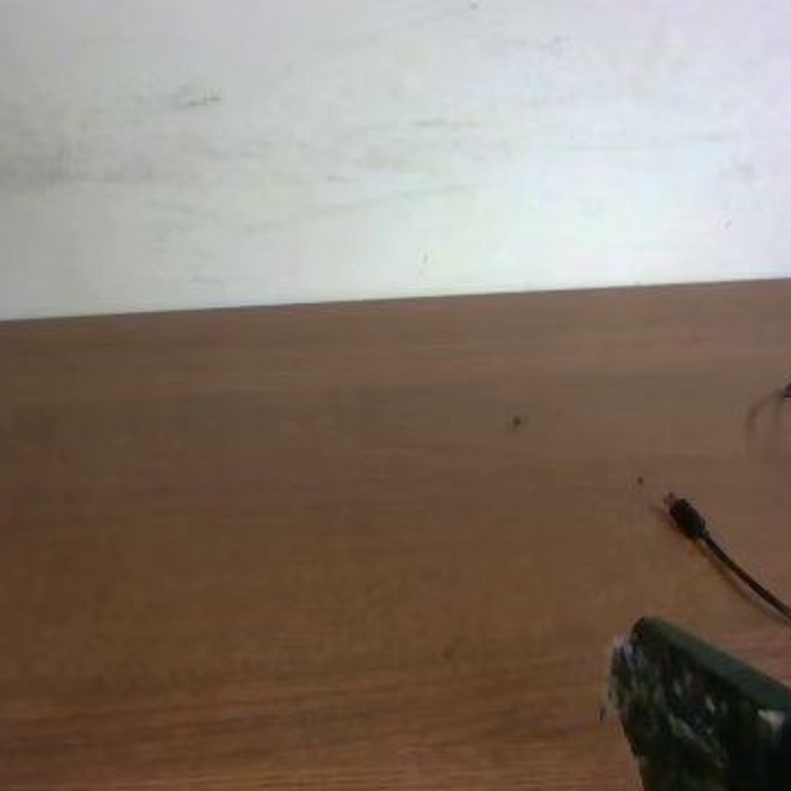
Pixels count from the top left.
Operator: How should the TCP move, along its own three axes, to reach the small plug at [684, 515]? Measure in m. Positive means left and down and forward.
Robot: -0.198, 0.141, 0.227
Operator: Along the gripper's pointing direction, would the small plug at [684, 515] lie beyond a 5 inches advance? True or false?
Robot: true
